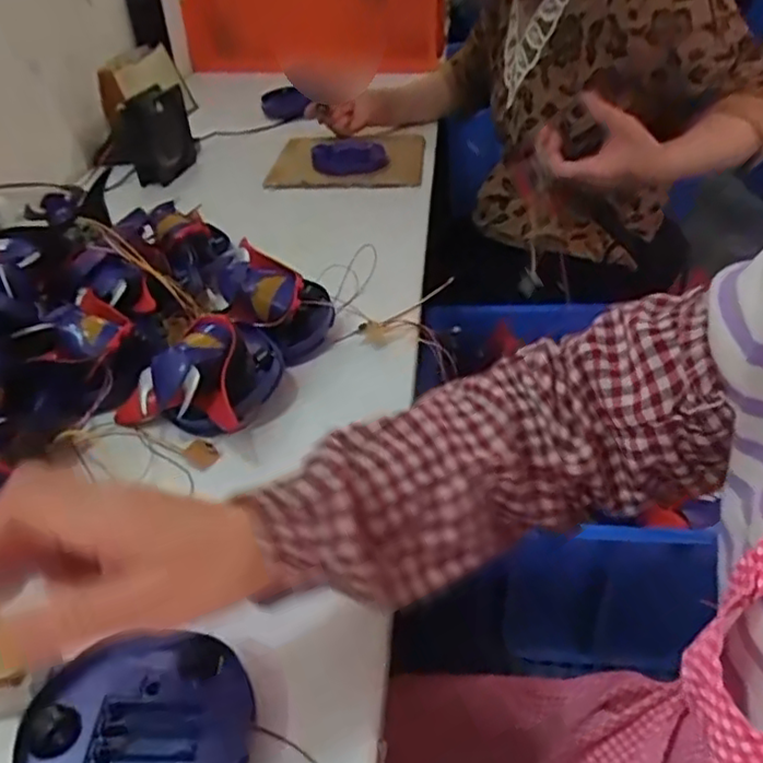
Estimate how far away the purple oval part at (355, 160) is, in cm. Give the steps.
Edges: (311, 162), (387, 153)
Actual size ≈ 12.1 cm
Size in the image = √((387 - 311)² + (162 - 153)²) = 77 px
Focal length ≈ 680 px
Depth = focal length · actual size / size in the image = 680 · 12.1 / 77 = 106.9 cm
